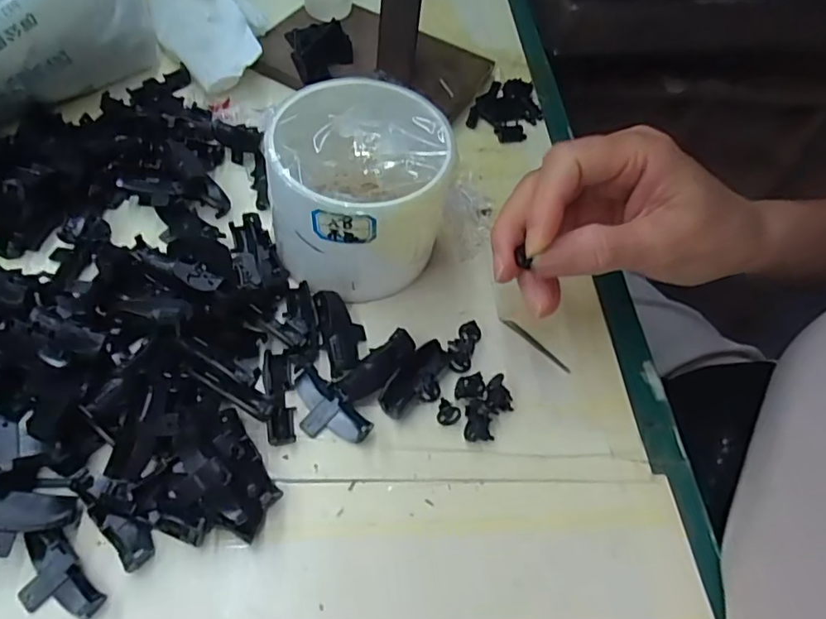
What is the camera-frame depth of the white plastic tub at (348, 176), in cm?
28.3
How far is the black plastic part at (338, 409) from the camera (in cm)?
25.0
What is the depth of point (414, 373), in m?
0.258
